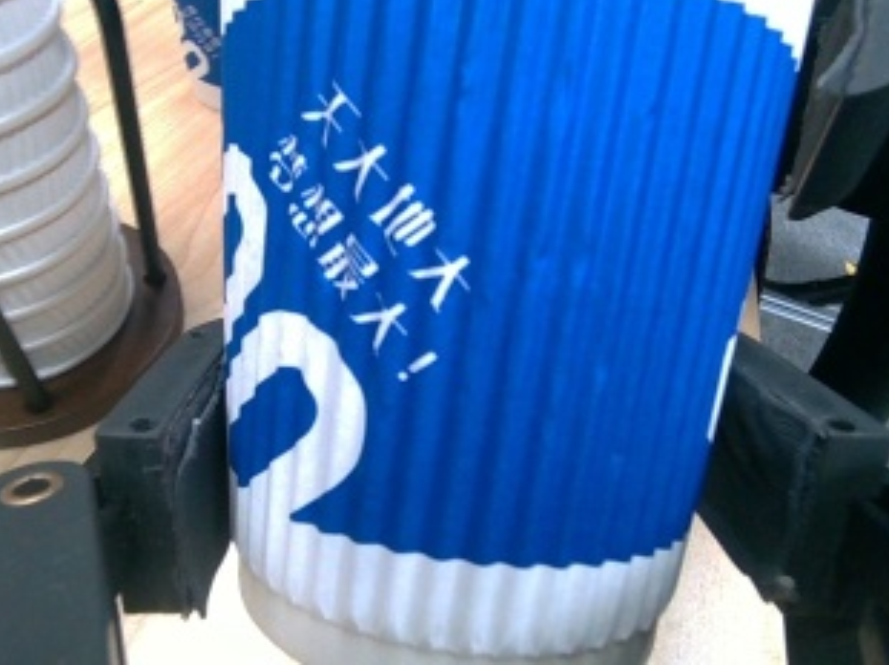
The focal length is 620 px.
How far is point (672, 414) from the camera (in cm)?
6.1
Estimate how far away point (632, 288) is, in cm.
5.4
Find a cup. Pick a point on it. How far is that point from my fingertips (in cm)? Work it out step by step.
Where the fingertips would meet: at (443, 362), depth: about 11.4 cm
Cup: at (506, 133), depth: about 4.8 cm
Ahead = object depth - fingertip depth = 4.8 - 11.4 = -6.6 cm
Right of the fingertips: about -0.1 cm
Down from the fingertips: about -2.2 cm
Straight-line distance = sqrt(ahead^2 + right^2 + down^2) = sqrt((-6.6)^2 + (-0.1)^2 + (-2.2)^2) = 7.0 cm
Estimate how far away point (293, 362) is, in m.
0.061
